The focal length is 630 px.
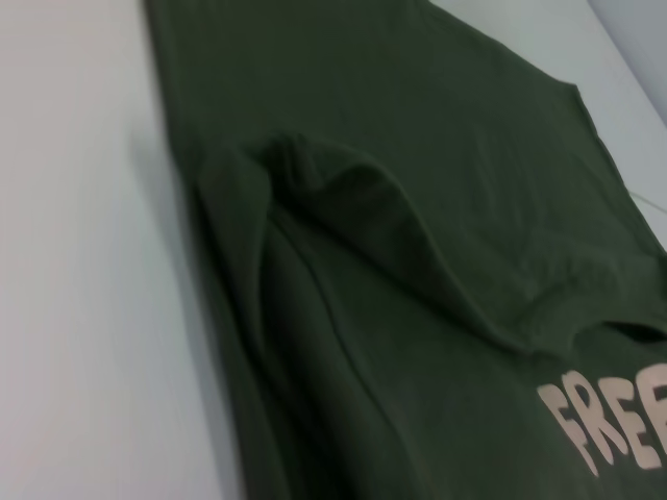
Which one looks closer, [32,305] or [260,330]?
[32,305]

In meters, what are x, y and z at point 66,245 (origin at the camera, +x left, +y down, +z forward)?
(0.079, -0.003, 0.195)

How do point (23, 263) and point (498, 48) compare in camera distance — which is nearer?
point (23, 263)

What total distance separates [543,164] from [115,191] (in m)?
0.384

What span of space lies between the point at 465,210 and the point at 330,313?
157 mm

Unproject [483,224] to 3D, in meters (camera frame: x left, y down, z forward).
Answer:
(-0.095, -0.018, 0.386)

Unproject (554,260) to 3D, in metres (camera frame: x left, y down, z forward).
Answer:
(-0.151, 0.004, 0.422)

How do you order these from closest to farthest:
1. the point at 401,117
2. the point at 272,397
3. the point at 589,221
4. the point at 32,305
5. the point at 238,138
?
1. the point at 32,305
2. the point at 272,397
3. the point at 238,138
4. the point at 401,117
5. the point at 589,221

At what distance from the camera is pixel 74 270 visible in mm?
193

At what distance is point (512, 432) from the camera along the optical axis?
291 millimetres

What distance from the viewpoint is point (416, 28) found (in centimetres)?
48.3

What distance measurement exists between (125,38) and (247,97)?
0.059m

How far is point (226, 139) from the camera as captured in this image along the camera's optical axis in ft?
0.878

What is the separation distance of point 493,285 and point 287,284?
0.152 meters

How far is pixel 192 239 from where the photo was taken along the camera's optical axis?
23.0cm

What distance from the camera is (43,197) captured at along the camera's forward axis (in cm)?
19.9

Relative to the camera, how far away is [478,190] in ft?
1.338

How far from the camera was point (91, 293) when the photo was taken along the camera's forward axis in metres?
0.192

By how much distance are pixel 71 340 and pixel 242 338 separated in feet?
0.205

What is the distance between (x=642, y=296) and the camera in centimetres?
49.1

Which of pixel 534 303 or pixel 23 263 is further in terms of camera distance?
pixel 534 303

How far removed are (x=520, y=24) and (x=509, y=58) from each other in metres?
0.133

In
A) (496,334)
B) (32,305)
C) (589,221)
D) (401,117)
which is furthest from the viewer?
(589,221)
